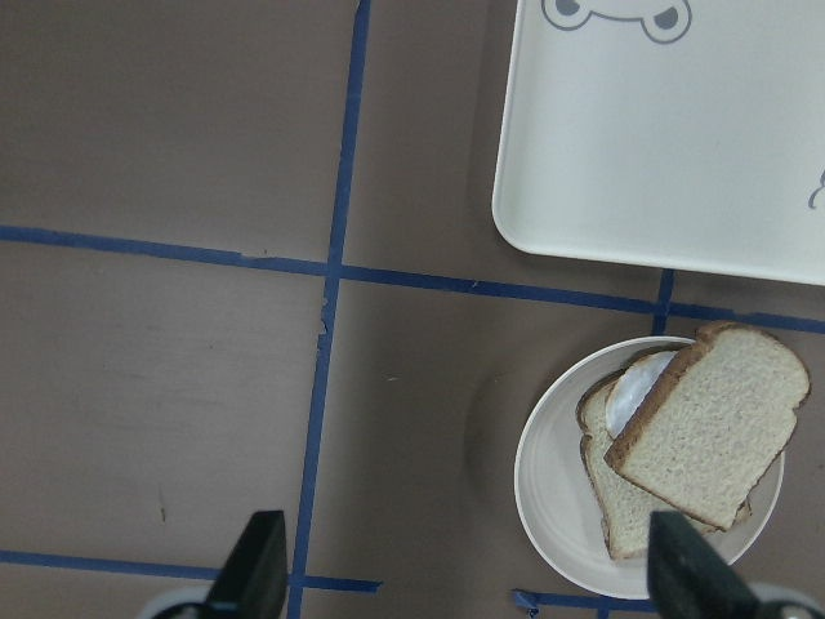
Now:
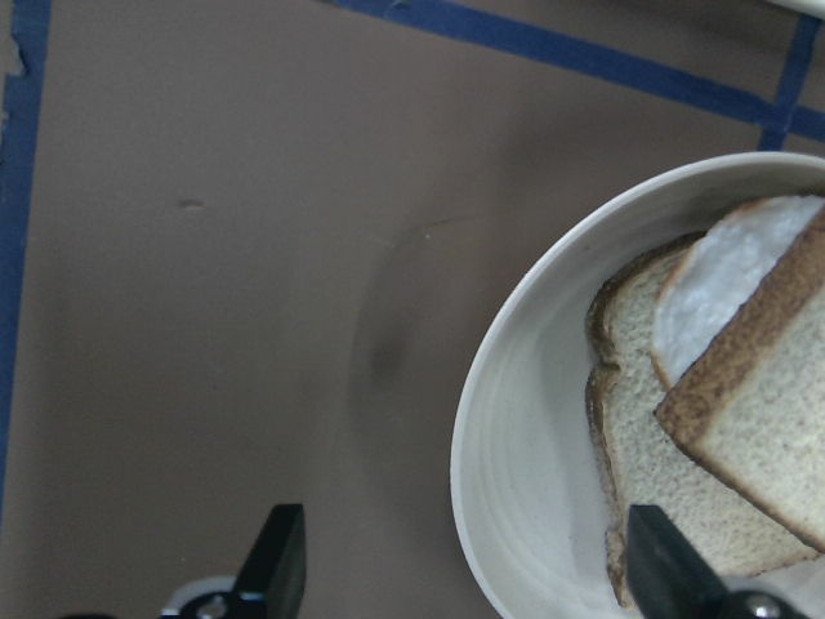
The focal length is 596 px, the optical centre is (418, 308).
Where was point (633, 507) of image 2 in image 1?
on the gripper
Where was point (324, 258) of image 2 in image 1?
[449, 395]
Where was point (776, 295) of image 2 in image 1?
[649, 402]
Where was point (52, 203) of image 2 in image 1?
[337, 381]
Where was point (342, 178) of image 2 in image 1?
[455, 360]
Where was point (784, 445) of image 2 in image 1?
[667, 470]
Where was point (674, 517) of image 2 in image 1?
[634, 511]
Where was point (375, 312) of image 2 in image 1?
[473, 417]
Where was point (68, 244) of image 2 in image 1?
[343, 398]
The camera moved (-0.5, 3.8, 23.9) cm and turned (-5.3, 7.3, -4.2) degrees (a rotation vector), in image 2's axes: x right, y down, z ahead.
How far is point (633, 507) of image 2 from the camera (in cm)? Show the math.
Match in image 1: it moves with the camera, so can't triangulate
Estimated depth ~ 14.6 cm
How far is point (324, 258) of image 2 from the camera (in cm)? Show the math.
Match in image 1: (449, 395)
Lens distortion: small
With the camera's turn undone = (449, 395) rotated by (5.3, -7.3, 4.2) degrees = (369, 339)
Shift in y = 339 - 258 = 81 px
Pixels from centre = 339 - 308 = 31 px
Depth = (focal length * move down - pixels from centre * move ahead) / shift = (596 * 3.8 - 31 * 23.9) / 81 = (2264.8 - 740.9) / 81 = 1523.9 / 81 = 18.8 cm
